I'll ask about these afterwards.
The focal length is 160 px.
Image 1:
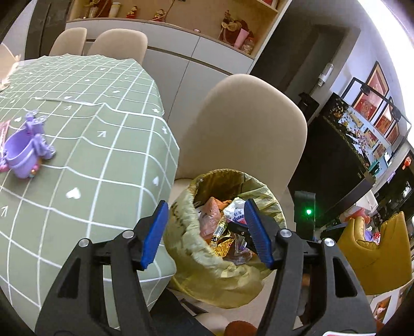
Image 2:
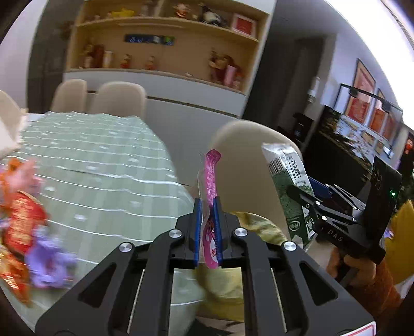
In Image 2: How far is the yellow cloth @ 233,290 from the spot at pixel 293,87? 306.3 cm
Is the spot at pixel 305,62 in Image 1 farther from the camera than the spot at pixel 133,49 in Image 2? Yep
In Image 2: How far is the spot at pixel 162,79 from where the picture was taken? 103.2 cm
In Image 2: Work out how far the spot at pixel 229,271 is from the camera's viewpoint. 23.4 cm
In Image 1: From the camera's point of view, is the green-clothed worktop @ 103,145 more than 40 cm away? Nope
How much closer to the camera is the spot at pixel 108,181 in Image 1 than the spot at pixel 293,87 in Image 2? 215.2 cm
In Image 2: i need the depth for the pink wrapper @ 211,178 14.4 cm
